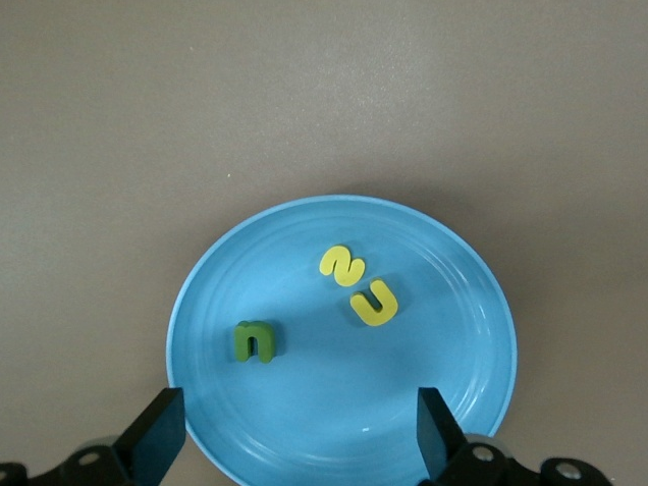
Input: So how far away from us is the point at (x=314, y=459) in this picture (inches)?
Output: Maybe 9.8 inches.
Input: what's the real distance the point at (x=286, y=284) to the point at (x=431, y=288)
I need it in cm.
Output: It's about 8.3 centimeters.
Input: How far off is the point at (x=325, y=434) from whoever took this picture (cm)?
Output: Close to 24.9 centimeters.
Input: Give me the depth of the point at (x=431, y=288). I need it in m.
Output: Close to 0.226 meters.
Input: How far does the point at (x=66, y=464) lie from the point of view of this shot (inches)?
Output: About 4.0 inches from the camera.
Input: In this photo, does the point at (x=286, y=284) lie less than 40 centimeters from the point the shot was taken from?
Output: yes
